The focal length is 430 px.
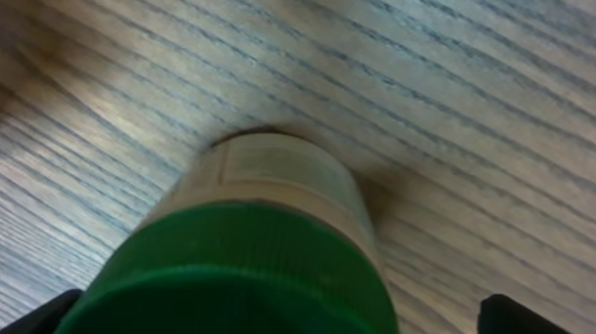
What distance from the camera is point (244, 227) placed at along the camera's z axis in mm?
73

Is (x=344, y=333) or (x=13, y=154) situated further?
(x=13, y=154)

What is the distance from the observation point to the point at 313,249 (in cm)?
7.3

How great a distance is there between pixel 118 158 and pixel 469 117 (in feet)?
0.39

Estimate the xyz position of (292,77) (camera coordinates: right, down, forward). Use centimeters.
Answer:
(-0.2, -2.9, 13.7)

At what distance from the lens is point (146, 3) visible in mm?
132

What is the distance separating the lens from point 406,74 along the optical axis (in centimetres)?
13.5

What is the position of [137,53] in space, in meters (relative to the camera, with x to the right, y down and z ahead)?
(-0.051, -0.036, 0.137)

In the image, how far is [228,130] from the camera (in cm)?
14.3

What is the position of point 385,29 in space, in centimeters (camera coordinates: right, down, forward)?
(2.7, -4.2, 13.1)

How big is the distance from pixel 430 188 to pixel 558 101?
4.8 cm

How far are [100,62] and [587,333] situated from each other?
200mm

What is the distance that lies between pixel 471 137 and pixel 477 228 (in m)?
0.03

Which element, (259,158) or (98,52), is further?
(98,52)

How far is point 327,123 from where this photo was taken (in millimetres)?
141

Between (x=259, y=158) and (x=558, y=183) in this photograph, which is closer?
(x=259, y=158)

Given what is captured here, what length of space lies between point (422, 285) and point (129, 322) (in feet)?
0.40

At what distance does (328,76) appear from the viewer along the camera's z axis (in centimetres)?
13.6

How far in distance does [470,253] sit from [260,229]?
10.7 centimetres

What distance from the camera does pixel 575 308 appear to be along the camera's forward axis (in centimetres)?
15.9

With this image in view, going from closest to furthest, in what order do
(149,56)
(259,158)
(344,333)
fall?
(344,333), (259,158), (149,56)

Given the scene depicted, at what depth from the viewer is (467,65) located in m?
0.13

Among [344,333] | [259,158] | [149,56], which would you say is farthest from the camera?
[149,56]
